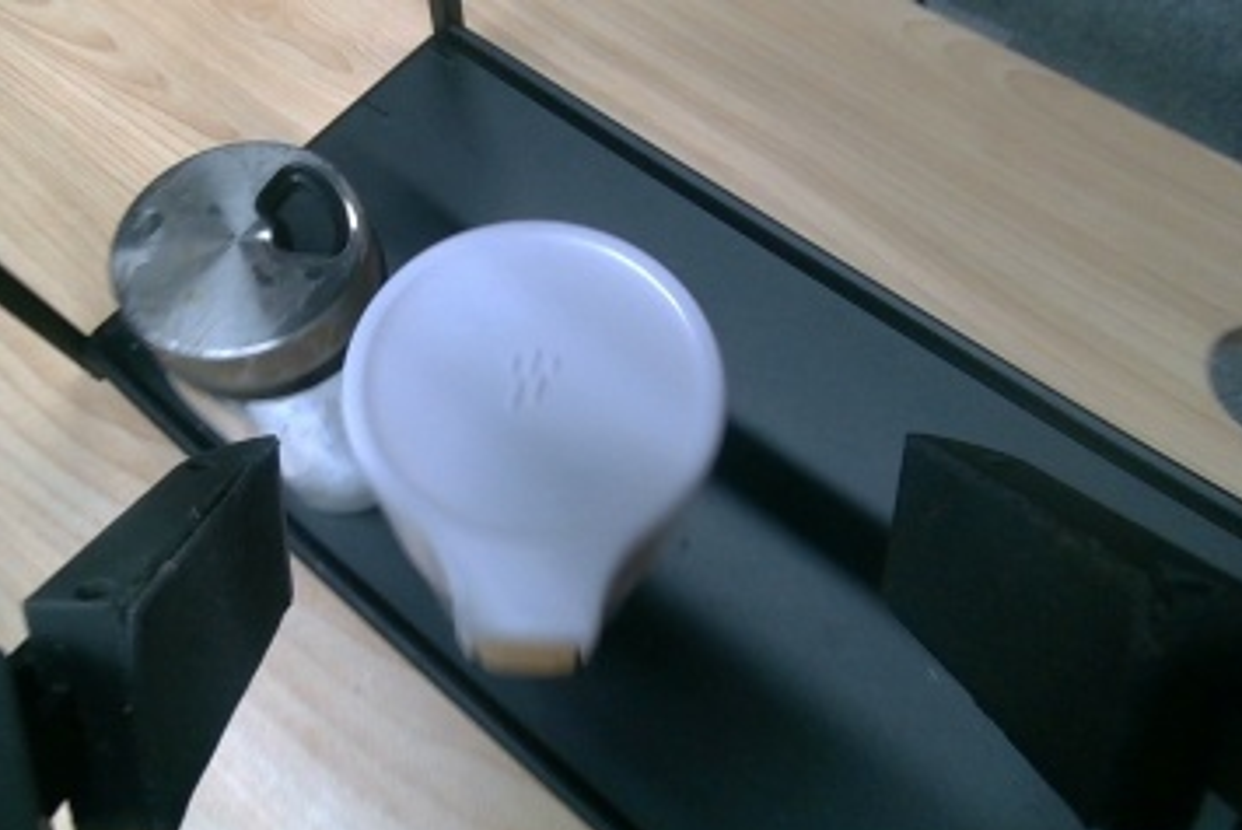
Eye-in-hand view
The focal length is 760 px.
If the picture stays fixed, which way must the frame move to put the metal-capped shaker in the centre, right or left? Return JSON.
Answer: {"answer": "left"}
If you stood beside the camera facing the same way as the lens, which side is the metal-capped shaker on, right or left? Return JSON.
Answer: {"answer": "left"}
